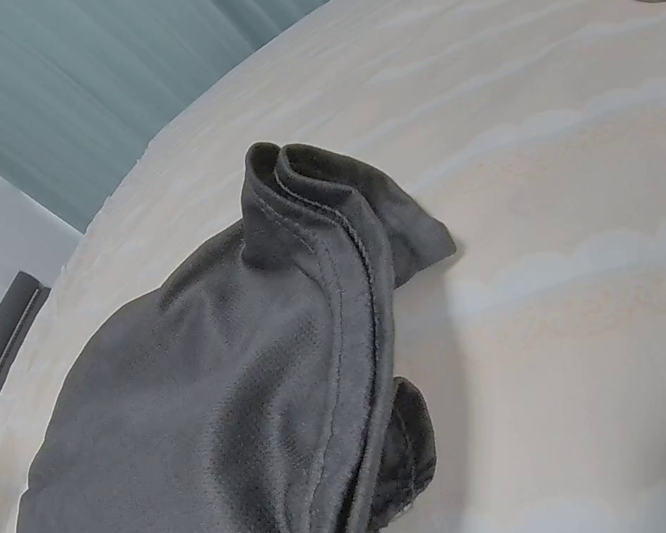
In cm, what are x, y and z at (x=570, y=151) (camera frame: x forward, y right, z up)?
(13.7, 9.5, 5.1)

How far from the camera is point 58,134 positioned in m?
1.699

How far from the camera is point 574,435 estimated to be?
7.6 centimetres

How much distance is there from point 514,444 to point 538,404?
13 mm

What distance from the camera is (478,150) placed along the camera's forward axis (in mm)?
167

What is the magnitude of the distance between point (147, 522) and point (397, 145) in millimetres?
223

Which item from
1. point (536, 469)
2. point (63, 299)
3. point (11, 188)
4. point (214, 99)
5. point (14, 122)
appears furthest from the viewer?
point (11, 188)

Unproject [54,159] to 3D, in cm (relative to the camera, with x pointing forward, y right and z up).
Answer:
(180.2, -156.4, 70.2)

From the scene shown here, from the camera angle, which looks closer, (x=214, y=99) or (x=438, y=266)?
(x=438, y=266)

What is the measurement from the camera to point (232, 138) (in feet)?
1.482

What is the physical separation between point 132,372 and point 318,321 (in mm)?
121

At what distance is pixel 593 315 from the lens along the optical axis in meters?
0.094

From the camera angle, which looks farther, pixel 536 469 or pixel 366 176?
pixel 366 176

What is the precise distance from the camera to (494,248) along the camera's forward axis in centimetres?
12.8

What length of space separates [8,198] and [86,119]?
0.806 metres

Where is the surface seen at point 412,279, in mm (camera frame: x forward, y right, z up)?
(140, 30, -5)

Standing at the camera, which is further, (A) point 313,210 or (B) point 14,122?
(B) point 14,122

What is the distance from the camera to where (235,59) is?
1.457 m

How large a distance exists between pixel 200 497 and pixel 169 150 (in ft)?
2.758

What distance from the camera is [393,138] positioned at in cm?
21.8

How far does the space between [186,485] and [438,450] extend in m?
0.089

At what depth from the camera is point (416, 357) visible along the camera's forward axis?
4.63 inches

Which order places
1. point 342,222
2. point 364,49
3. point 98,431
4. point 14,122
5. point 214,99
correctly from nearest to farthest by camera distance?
point 342,222
point 98,431
point 364,49
point 214,99
point 14,122
